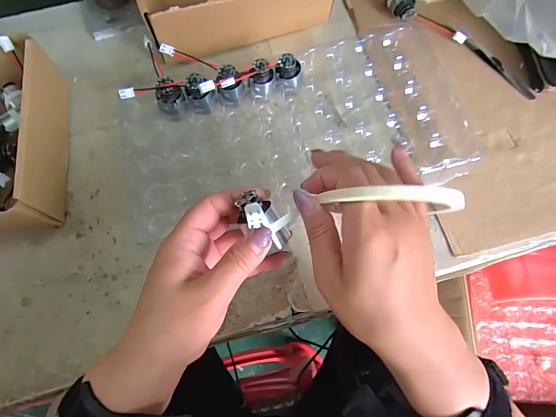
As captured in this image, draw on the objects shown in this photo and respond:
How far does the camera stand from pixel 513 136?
39.0 cm

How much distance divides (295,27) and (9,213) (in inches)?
14.05

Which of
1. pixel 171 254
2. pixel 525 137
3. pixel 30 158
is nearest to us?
pixel 171 254

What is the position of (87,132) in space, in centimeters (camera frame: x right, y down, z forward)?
(-20.7, -8.3, 39.1)

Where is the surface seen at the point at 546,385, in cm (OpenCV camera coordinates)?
(55.8, 36.8, 76.0)

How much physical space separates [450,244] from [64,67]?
468mm

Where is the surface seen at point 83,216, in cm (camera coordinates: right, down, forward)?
(-19.6, 0.8, 36.1)

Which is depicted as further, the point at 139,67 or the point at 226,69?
the point at 139,67

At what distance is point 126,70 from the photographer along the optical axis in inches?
16.57

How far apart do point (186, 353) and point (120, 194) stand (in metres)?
0.207

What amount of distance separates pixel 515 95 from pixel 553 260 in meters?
0.599

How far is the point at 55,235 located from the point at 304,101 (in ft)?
0.961

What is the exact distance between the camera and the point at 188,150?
37.7 centimetres

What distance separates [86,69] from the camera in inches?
16.47

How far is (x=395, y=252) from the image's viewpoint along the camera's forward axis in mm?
211

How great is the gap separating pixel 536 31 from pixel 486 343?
689 mm

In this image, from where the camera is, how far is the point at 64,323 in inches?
12.83

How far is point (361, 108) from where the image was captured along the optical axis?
1.315ft

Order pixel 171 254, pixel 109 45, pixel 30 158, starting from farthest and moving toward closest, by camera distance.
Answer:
pixel 109 45 > pixel 30 158 > pixel 171 254

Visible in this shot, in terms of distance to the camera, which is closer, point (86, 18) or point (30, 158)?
point (30, 158)

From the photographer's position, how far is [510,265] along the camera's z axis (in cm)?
80.2

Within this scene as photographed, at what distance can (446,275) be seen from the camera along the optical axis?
34.9cm

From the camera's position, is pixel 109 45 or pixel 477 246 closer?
pixel 477 246
